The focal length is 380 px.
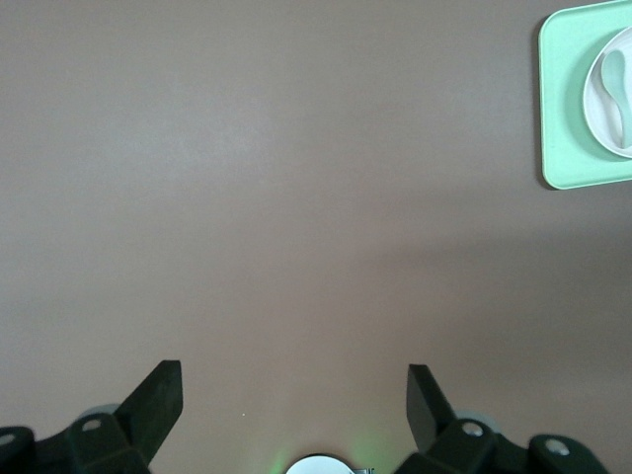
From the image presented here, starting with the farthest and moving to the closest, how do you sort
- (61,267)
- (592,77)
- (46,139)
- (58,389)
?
1. (58,389)
2. (61,267)
3. (46,139)
4. (592,77)

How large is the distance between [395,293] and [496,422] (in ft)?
1.040

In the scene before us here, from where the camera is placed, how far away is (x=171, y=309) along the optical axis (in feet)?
2.215

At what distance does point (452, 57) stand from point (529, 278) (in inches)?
15.20

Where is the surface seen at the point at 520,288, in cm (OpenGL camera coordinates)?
(34.7, -8.2, -65.5)

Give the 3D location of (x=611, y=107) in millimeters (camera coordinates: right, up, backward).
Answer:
(449, 206, -582)

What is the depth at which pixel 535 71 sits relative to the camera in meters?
0.588

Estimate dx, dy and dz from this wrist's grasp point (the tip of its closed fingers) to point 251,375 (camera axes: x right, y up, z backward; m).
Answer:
(-0.113, -0.183, -0.533)

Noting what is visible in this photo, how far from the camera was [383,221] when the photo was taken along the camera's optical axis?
0.638 m

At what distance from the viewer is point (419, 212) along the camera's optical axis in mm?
634

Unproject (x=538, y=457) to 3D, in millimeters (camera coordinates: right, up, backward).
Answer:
(54, -53, -93)

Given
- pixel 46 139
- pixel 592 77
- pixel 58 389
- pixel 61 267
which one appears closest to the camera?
pixel 592 77

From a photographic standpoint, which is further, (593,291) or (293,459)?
(293,459)

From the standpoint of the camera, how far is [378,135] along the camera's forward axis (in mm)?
611

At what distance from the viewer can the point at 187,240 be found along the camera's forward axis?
650 mm

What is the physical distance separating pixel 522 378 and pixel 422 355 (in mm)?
190

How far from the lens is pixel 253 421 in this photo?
71.5cm

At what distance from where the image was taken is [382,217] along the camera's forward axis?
0.636m

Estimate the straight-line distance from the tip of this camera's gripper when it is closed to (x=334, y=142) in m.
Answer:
0.503

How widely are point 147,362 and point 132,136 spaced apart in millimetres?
401

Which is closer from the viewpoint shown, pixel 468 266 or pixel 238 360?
pixel 468 266

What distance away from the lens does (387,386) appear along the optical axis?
27.38 inches

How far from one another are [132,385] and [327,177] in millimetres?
524

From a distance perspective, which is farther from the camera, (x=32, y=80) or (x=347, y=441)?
(x=347, y=441)

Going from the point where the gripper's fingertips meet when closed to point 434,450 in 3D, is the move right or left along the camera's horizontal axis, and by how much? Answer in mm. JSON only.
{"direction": "right", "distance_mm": 39}

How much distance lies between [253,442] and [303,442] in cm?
9.6

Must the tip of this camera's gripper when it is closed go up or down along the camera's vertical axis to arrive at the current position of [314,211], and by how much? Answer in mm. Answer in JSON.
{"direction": "up", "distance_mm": 111}
